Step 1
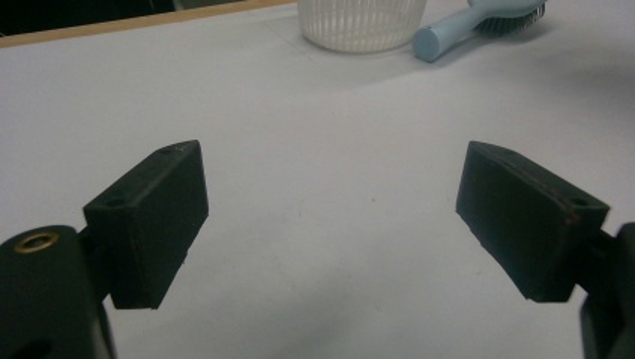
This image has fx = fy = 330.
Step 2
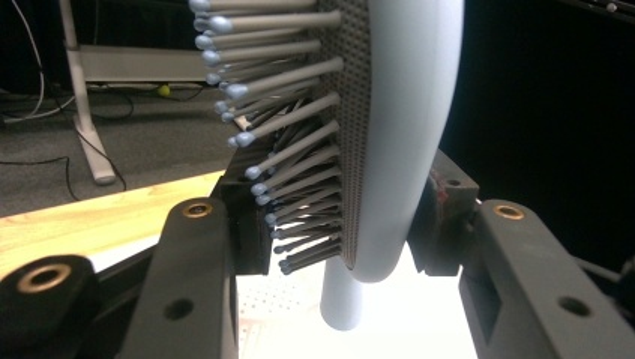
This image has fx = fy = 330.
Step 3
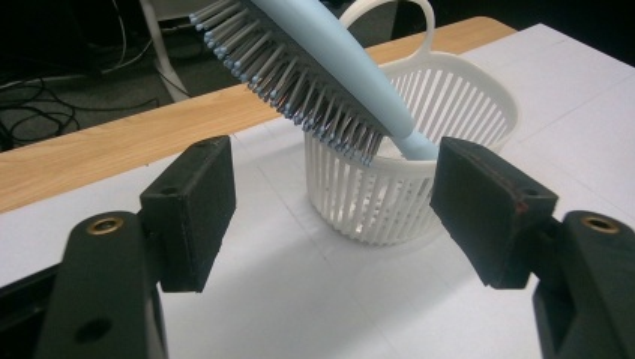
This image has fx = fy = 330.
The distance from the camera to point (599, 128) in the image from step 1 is 24.1 cm.
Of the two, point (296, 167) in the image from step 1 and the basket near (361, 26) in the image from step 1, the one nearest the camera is point (296, 167) in the image from step 1.
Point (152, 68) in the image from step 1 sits 28.6 cm from the camera.
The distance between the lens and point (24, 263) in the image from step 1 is 6.1 cm.
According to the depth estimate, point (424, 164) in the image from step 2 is 7.3 cm from the camera.
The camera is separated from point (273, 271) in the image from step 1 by 15.0 cm.
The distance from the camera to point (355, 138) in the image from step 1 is 22.3 cm.
